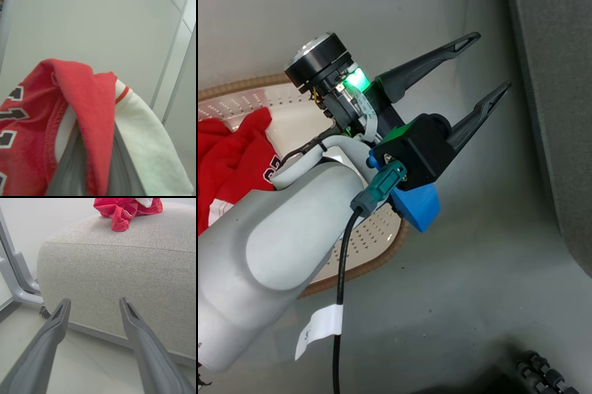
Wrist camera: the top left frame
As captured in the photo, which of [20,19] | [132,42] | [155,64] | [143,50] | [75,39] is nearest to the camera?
[20,19]

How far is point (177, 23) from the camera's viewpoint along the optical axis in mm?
976

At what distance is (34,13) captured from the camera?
44.5 cm

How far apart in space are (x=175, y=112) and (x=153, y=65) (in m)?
0.367

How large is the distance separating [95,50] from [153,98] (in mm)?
690

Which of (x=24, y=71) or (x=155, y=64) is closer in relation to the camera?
(x=24, y=71)

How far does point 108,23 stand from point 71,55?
0.238 m

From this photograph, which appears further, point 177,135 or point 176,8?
point 176,8

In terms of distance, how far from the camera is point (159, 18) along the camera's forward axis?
2.748ft

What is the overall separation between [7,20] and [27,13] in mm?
69

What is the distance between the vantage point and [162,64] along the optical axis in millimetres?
1049

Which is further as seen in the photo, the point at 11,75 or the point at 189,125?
the point at 189,125

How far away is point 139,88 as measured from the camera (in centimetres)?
96.3

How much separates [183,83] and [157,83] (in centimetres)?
24.2

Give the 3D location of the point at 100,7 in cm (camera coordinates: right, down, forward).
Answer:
(1.0, -39.6, 57.0)

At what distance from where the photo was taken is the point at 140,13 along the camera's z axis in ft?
2.372

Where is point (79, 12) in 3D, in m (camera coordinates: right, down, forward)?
(-0.075, -0.345, 0.527)

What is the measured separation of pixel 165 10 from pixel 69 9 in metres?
0.691

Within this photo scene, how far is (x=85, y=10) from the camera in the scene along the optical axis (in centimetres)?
53.7

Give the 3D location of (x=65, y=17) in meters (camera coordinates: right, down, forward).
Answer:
(-0.125, -0.312, 0.505)

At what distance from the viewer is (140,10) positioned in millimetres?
713

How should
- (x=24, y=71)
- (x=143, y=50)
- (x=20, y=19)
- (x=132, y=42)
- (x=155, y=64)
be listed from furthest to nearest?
(x=155, y=64), (x=143, y=50), (x=132, y=42), (x=24, y=71), (x=20, y=19)

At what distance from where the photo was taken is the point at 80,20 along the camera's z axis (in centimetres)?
54.0
